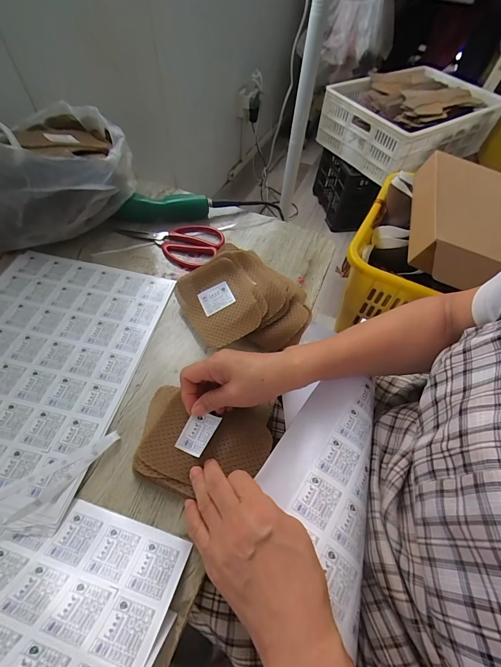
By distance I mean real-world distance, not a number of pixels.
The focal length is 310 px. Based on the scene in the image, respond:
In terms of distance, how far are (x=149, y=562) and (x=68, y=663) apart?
0.078 metres

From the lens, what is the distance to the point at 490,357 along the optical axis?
0.793 feet

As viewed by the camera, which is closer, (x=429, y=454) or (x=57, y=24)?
(x=429, y=454)

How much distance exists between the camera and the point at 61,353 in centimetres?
41.1

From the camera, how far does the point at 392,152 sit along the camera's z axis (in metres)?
1.121

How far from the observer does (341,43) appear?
1615mm

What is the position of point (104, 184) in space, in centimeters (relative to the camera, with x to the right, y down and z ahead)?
(-22.5, -23.0, 47.8)

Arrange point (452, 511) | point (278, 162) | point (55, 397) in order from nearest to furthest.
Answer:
1. point (452, 511)
2. point (55, 397)
3. point (278, 162)

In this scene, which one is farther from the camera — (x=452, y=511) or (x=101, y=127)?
(x=101, y=127)

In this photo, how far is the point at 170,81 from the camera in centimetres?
97.6

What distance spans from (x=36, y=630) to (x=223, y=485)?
0.166m

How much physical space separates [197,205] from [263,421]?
16.50 inches

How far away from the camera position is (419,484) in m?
0.244

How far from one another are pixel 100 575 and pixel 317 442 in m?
0.230

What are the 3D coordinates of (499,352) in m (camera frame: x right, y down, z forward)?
(0.191, 0.015, 0.238)

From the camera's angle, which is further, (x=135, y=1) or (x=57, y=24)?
(x=57, y=24)

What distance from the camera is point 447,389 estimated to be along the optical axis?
0.848 ft

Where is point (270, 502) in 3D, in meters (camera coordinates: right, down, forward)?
(0.017, 0.139, 0.255)

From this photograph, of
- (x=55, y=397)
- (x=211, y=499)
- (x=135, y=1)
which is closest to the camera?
(x=211, y=499)

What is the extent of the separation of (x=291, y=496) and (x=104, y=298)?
37.5cm

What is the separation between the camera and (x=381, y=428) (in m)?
0.365

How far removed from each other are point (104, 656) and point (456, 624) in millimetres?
238

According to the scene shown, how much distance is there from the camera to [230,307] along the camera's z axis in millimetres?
426
